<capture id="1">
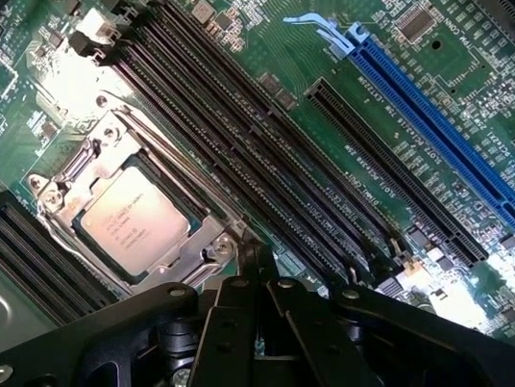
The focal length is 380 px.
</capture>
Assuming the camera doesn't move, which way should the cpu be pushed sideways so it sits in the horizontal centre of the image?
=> Right
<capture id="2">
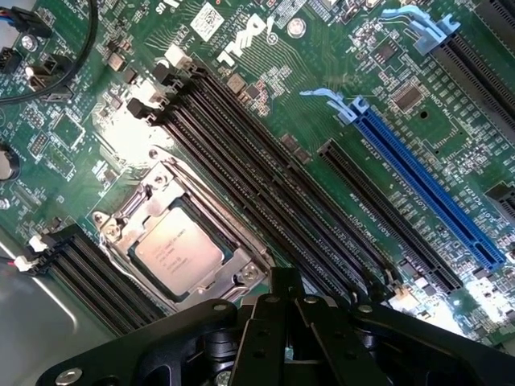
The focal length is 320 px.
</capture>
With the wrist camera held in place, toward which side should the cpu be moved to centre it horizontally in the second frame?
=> Right
